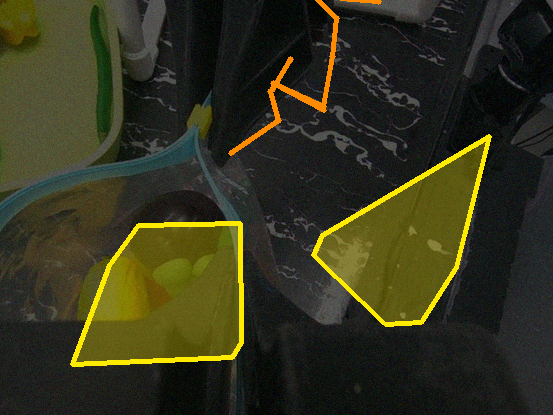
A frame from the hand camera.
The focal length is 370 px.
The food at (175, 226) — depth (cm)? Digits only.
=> 21.6
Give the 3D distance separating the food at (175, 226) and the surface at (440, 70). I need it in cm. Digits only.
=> 48.0
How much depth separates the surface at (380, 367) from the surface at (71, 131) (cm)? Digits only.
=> 38.5
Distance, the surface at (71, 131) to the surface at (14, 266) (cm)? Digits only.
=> 30.6
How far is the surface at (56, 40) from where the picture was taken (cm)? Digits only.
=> 46.3
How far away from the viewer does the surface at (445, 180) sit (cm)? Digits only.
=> 47.4
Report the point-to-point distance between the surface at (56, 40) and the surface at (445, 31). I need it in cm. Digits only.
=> 55.0
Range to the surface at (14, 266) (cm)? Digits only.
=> 16.1
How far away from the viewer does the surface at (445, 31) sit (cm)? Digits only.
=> 57.6
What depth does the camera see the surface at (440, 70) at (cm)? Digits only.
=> 54.3
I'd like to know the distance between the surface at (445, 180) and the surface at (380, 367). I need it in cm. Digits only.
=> 48.5
